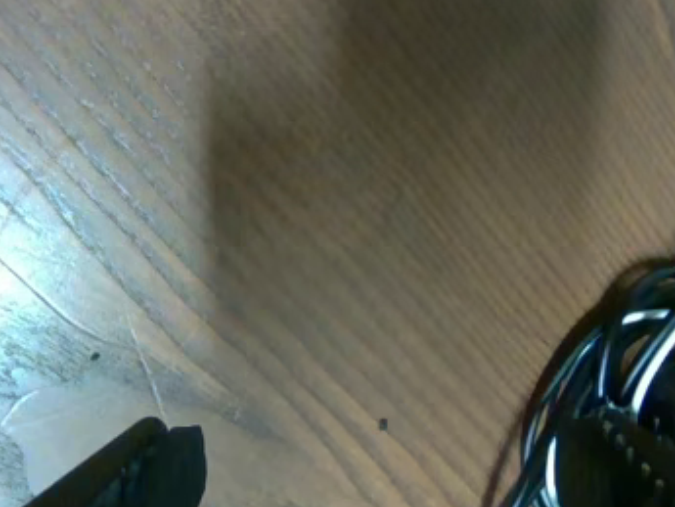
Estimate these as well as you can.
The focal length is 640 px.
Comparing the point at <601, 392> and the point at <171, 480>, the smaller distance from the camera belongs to the point at <171, 480>.
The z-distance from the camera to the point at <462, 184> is 7.7 in.
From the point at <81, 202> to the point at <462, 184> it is 4.3 in.
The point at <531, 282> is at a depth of 8.2 in.
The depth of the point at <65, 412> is 7.0 in.
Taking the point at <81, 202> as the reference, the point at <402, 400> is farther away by 1.4 in.
